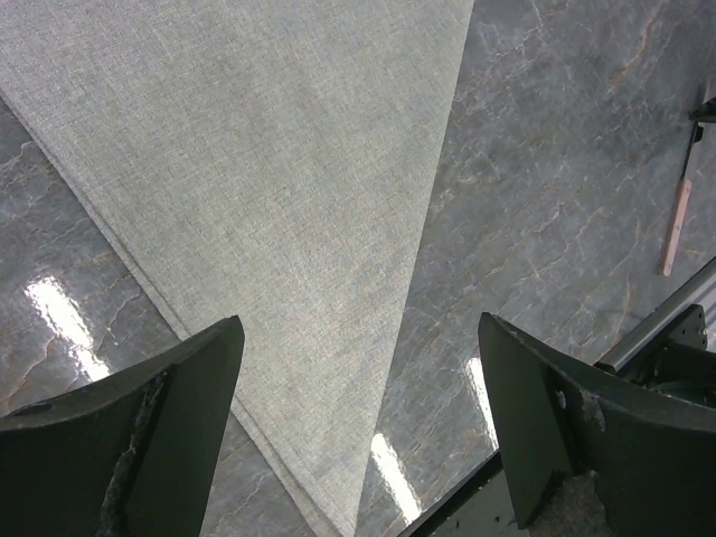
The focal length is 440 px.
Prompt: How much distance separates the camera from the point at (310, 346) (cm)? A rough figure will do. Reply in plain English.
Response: Measured from the camera, the point at (310, 346) is 31 cm away.

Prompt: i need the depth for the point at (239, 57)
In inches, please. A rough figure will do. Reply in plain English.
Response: The distance from the camera to the point at (239, 57) is 10 in.

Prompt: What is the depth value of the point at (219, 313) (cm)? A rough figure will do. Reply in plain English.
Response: The point at (219, 313) sits 28 cm from the camera.

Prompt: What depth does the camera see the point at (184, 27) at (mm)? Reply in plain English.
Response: The distance between the lens and the point at (184, 27) is 250 mm.

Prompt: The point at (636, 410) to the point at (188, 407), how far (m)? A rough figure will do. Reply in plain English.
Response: A straight line from the point at (636, 410) to the point at (188, 407) would be 0.09 m long.

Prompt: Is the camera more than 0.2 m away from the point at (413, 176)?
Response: yes

